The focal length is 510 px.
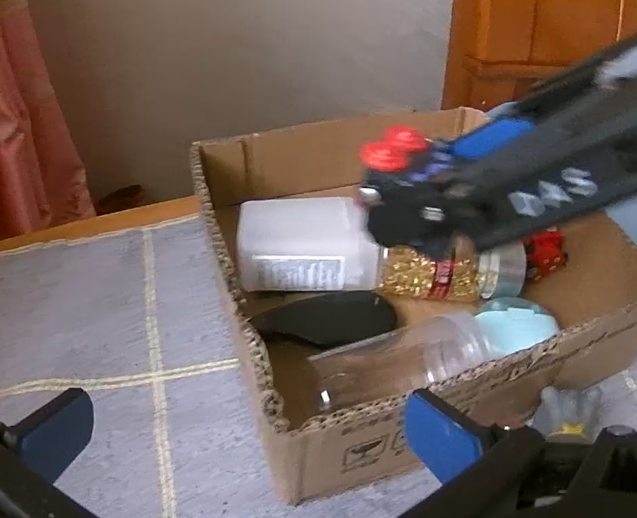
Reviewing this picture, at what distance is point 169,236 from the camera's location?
388 millimetres

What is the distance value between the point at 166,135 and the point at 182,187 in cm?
12.1

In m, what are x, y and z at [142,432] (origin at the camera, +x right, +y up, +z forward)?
(-0.097, -0.098, 0.261)

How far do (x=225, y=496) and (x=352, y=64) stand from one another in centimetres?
86.3

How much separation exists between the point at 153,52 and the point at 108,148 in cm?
20.4

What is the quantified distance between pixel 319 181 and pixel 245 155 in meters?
0.069

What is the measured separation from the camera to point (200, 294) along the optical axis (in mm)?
345

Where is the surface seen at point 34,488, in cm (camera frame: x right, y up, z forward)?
(-4.4, -3.7, 6.6)

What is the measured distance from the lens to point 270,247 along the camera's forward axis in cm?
29.7

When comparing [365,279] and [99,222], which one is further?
[99,222]

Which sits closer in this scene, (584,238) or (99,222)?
(584,238)

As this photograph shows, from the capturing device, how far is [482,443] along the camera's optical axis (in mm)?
100

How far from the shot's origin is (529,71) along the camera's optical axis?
811 mm

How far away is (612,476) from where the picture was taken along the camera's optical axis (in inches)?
3.16

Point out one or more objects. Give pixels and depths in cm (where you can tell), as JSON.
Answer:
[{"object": "white bottle", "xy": [300, 253], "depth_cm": 29.8}, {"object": "gold-glitter jar", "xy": [432, 277], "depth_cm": 30.2}, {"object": "clear jar", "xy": [398, 362]}, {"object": "grey checked cloth", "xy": [92, 335], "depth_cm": 30.8}, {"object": "small red toy", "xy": [546, 253], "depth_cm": 33.1}, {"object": "box", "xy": [344, 448], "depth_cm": 20.6}]

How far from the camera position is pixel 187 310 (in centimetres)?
33.3

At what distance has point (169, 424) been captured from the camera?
10.52 inches

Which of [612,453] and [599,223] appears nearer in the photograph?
[612,453]
